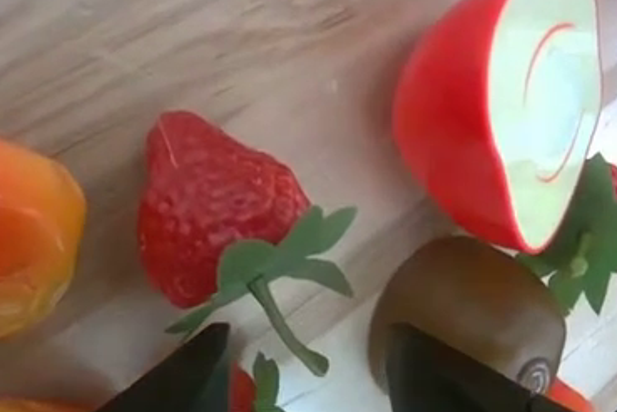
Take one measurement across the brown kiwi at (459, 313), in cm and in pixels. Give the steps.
Real size ≈ 4.3 cm
Opposite edges: (376, 312), (563, 316)
Size in the image = √((563 - 376)² + (316 - 312)²) = 187 px
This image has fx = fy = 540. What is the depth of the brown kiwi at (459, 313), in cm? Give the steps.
Depth = focal length · real size / size in the image = 540 · 4.3 / 187 = 12.4 cm
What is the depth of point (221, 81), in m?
0.103
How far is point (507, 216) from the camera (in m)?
0.103
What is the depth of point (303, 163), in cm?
11.7
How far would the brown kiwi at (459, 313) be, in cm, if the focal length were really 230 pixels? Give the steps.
Depth = focal length · real size / size in the image = 230 · 4.3 / 187 = 5.3 cm
